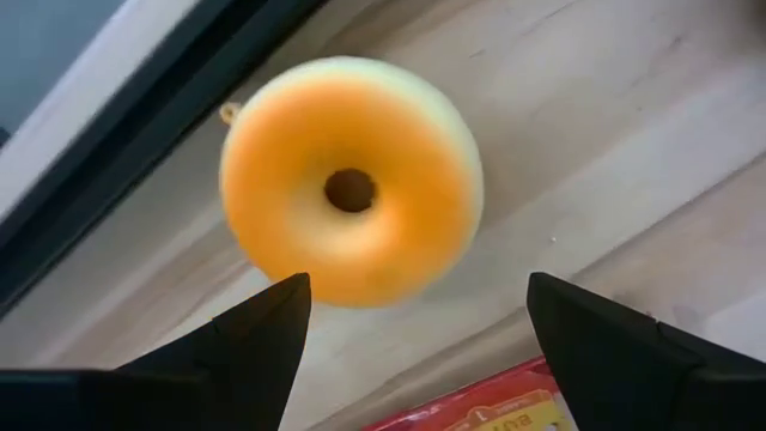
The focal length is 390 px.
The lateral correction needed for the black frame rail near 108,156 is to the left.
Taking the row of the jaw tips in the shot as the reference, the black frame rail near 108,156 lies above it.
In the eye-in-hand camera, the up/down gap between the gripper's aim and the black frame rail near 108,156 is 3.1 centimeters up.
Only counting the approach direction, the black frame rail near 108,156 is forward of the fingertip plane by 3.1 centimeters.
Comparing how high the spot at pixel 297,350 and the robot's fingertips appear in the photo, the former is lower.
